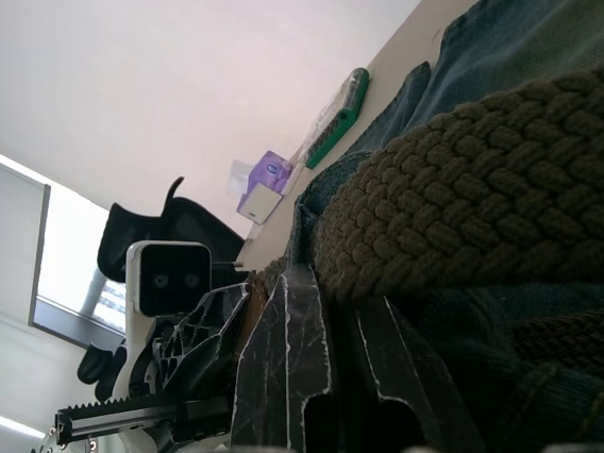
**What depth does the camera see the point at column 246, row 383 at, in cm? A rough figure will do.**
Looks like 6 centimeters.

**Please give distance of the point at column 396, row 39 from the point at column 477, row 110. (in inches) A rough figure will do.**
About 25 inches apart.

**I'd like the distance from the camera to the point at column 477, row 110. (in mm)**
Roughly 70 millimeters from the viewpoint.

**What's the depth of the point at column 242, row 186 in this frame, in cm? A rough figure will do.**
The depth is 88 centimeters.

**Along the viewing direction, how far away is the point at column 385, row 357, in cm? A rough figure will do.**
That's 6 centimeters.

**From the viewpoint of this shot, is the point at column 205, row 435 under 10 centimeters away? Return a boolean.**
False

